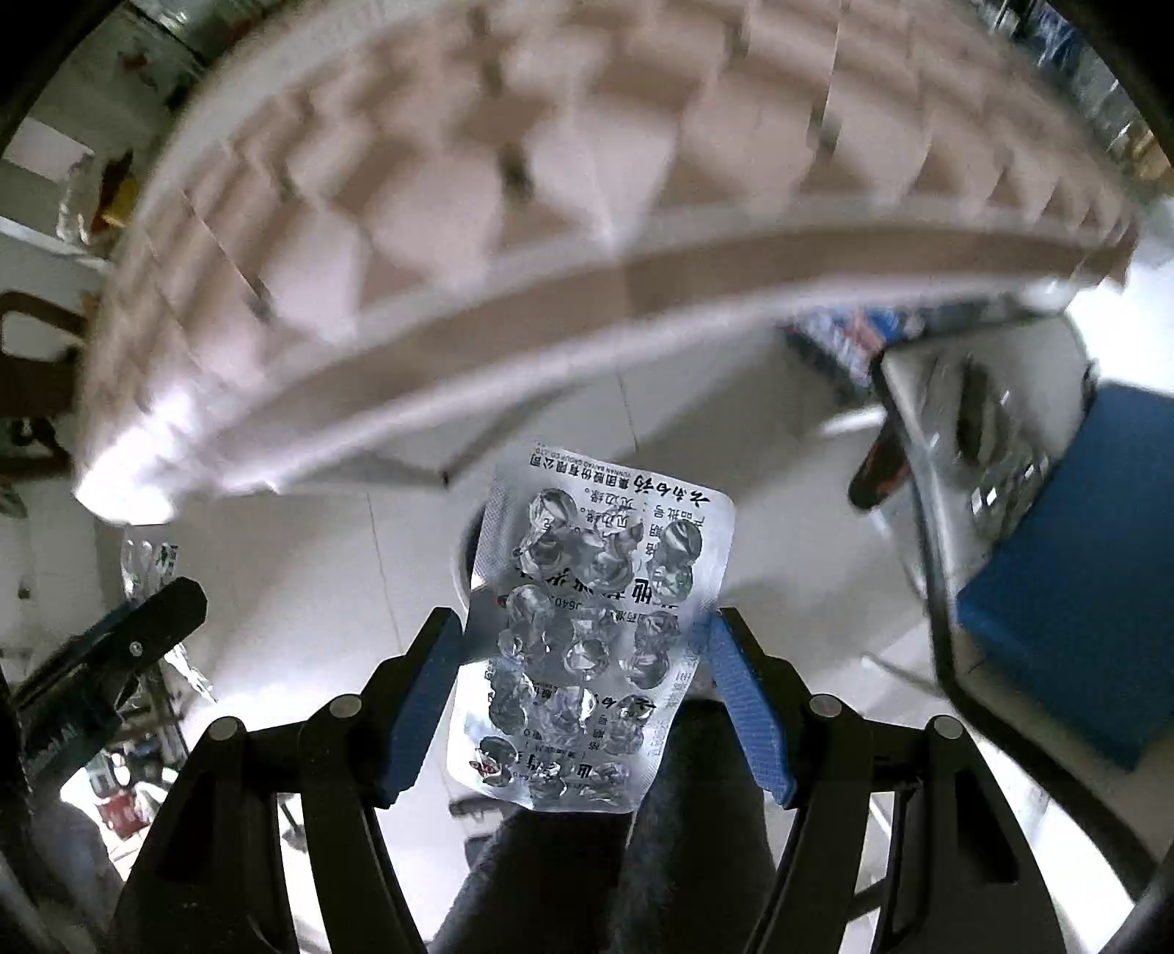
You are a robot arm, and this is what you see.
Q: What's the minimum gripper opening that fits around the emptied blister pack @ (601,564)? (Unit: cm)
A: About 6.1 cm.
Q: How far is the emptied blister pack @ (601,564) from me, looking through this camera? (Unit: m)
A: Somewhere near 0.109 m.
